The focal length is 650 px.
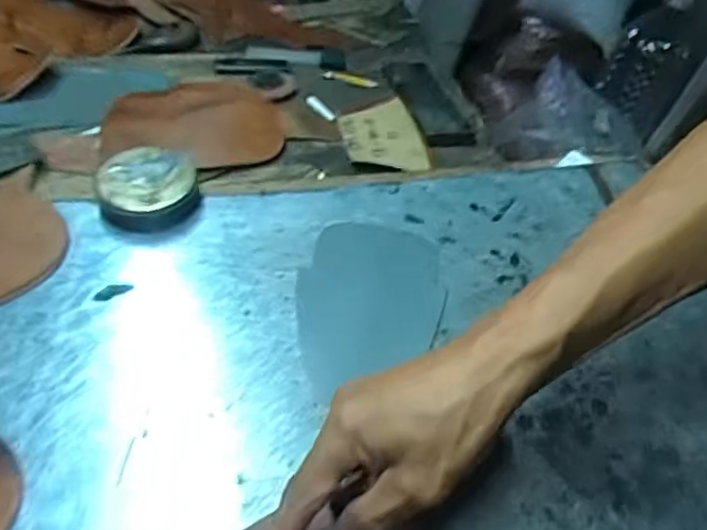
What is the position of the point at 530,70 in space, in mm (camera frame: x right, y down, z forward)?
(532, -584, 1959)

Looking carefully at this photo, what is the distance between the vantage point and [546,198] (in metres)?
0.547

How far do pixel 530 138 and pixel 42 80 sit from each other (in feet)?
4.447

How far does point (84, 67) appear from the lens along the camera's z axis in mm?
692

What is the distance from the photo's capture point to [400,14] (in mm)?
900

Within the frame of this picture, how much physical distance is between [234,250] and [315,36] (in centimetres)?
44.4

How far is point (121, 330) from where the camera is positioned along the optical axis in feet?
1.434

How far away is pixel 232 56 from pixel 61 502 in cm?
51.9

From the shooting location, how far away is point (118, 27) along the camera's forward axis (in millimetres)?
771

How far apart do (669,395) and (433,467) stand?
0.693ft

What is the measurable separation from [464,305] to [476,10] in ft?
6.064

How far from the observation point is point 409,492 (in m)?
0.300

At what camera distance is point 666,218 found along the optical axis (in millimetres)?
320

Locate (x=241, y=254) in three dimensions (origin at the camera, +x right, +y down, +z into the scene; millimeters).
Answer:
(-85, -8, 491)

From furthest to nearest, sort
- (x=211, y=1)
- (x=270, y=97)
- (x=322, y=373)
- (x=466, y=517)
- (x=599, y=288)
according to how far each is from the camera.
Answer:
(x=211, y=1) > (x=270, y=97) > (x=322, y=373) > (x=466, y=517) > (x=599, y=288)

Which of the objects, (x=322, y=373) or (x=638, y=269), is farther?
(x=322, y=373)

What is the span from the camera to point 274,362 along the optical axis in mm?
427

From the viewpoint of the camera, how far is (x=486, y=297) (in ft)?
1.561

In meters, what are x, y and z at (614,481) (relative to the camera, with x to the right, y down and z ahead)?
(0.154, 0.128, 0.384)

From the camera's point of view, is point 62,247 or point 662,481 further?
point 62,247

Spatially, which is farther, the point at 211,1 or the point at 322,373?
the point at 211,1

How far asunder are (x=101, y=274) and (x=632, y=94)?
1.591 meters

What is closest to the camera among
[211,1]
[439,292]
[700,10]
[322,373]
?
[322,373]
